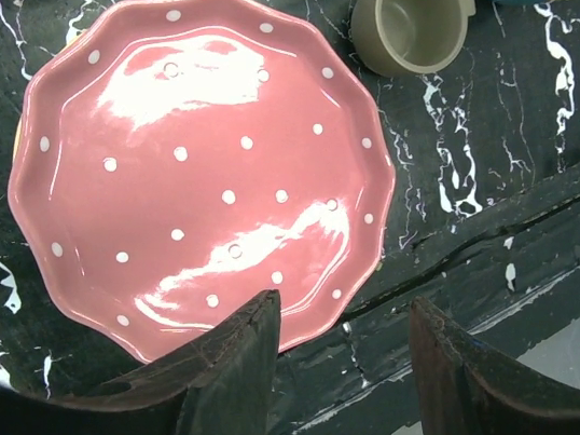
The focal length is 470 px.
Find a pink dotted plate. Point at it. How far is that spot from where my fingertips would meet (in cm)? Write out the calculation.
Where the fingertips would meet: at (342, 303), depth ≈ 14.9 cm
Pink dotted plate: at (204, 178), depth ≈ 25.1 cm
Forward = object depth − fingertip depth = 25.1 − 14.9 = 10.2 cm
Right of the fingertips ≈ -7.6 cm
Down from the fingertips ≈ -5.5 cm
Total distance = √(forward² + right² + down²) = √(10.2² + (-7.6)² + (-5.5)²) = 13.9 cm
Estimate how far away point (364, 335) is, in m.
0.376
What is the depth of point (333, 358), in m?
0.368
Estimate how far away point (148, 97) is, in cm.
23.3
